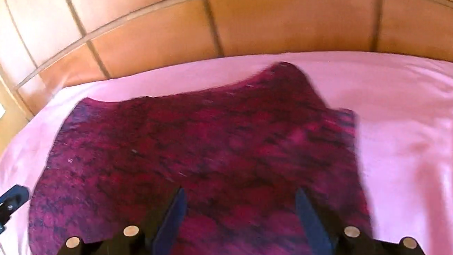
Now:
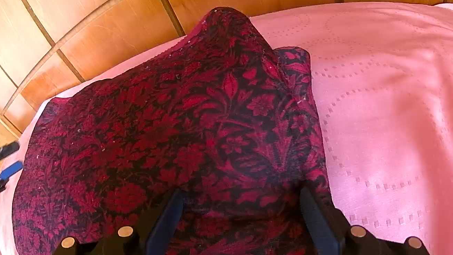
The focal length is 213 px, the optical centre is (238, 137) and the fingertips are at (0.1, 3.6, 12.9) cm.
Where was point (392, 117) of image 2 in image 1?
[412, 183]
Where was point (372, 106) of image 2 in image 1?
[398, 170]
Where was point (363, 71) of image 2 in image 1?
[396, 137]
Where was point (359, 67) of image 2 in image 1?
[393, 133]
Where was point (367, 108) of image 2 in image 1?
[393, 172]
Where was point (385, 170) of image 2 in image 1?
[399, 228]
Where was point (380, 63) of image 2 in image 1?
[409, 131]
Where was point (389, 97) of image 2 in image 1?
[412, 164]
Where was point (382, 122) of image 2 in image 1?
[403, 186]
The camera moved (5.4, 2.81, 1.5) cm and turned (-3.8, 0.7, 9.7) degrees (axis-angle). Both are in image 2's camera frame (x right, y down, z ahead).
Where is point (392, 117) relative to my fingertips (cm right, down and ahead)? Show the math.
Same point in image 1: (412, 183)
Lens distortion: too large to triangulate
Depth ≈ 19.1 cm
Right of the camera ≈ 17.2 cm
Down from the camera ≈ -2.2 cm
From the fingertips = (right, down, depth) - fingertips = (17.2, -2.2, 19.1) - (0.1, 3.6, 12.9) = (17.1, -5.8, 6.2) cm
Between the fingers? no
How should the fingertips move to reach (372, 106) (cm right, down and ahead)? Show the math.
Same point in image 1: (398, 170)
Lens distortion: too large to triangulate
Depth ≈ 20.7 cm
Right of the camera ≈ 15.3 cm
Down from the camera ≈ -3.6 cm
From the fingertips = (right, down, depth) - fingertips = (15.3, -3.6, 20.7) - (0.1, 3.6, 12.9) = (15.2, -7.2, 7.8) cm
Between the fingers? no
